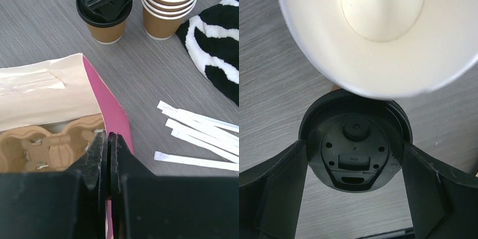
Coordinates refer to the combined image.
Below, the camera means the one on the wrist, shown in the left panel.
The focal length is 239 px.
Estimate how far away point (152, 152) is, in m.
0.412
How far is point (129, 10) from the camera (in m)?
0.366
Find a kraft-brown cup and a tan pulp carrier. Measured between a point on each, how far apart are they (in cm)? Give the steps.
Kraft-brown cup: pixel (107, 30), depth ≈ 38.9 cm
Tan pulp carrier: pixel (44, 147), depth ≈ 35.5 cm
Gap in the image plane ≈ 20.9 cm
Depth gap = 38.9 − 35.5 = 3.4 cm
Distance = √(gap in the image plane² + depth gap²) = √(20.9² + 3.4²) = 21.2 cm
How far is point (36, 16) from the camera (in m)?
0.474
